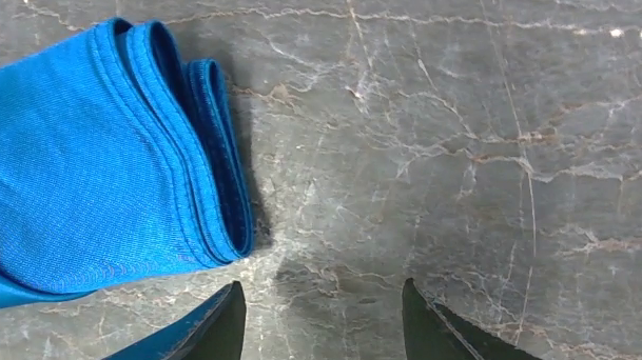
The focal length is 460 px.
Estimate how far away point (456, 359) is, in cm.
8.7
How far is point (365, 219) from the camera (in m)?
0.158
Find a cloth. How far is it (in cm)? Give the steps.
Pixel: (64, 182)
Opposite edges: (23, 59), (73, 297)
Apparent size = sqrt((73 - 23)^2 + (297 - 59)^2) = 243 px
Actual size: about 8.7 cm
Distance = focal length * actual size / apparent size = 460 * 8.7 / 243 = 16.5 cm
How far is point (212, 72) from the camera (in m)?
0.152
